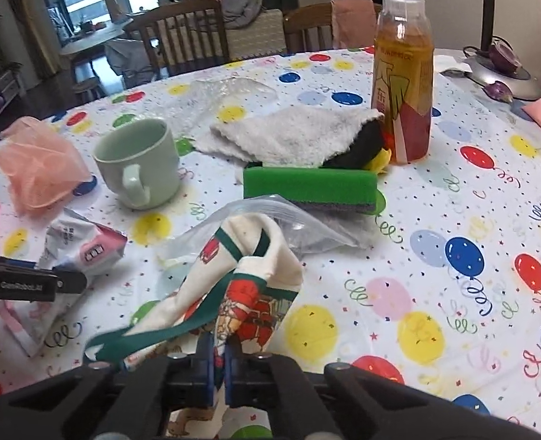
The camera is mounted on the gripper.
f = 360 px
Is pixel (82, 74) set back farther from the camera than pixel (361, 14)? (Y/N)

Y

Please report the distance between the lens and pixel (457, 245). Report lengths in centimeters.

30.1 cm

Tell me how far into the scene pixel (456, 90) sits, measured from the camera. Report lengths in centimeters.

54.3 cm

Farther one, pixel (335, 325) or pixel (325, 87)?

pixel (325, 87)

